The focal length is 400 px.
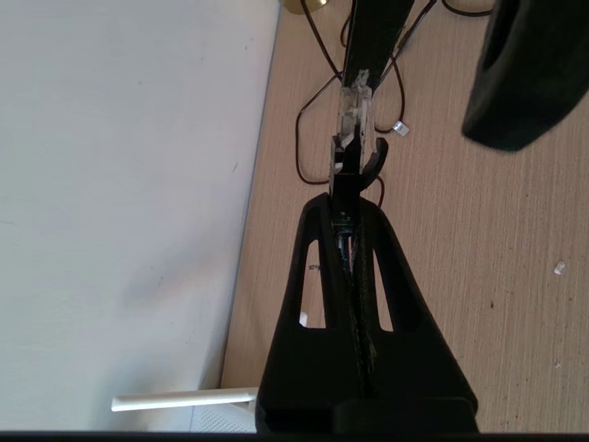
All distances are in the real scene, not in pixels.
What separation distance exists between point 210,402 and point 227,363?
79mm

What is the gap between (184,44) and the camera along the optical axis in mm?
513

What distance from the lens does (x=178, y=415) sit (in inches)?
19.79

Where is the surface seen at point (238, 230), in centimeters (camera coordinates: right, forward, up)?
(-8.1, 57.9, -1.4)

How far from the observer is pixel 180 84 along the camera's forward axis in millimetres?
508

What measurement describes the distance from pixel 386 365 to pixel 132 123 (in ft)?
1.497

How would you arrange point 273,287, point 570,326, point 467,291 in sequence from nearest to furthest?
point 570,326 → point 467,291 → point 273,287

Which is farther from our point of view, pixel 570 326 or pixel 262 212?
pixel 262 212

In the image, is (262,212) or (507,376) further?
(262,212)

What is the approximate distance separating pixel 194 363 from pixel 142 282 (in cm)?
13.7

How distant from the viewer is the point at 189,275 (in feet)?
1.703

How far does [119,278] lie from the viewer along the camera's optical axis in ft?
1.472

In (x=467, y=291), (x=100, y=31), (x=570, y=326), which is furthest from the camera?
(x=100, y=31)

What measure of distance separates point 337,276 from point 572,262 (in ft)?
1.044

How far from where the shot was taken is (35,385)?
1.272 feet

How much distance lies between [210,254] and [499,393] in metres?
0.374

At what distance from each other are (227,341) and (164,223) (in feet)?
0.623

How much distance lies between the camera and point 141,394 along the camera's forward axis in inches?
17.43

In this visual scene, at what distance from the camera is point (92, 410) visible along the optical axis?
428 mm

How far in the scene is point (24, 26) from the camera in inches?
15.03

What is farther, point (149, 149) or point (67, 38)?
point (149, 149)

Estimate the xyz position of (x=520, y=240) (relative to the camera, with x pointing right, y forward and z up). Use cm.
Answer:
(20.6, 35.4, -1.8)

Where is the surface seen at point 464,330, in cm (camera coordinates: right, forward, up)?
(16.0, 36.7, -10.4)
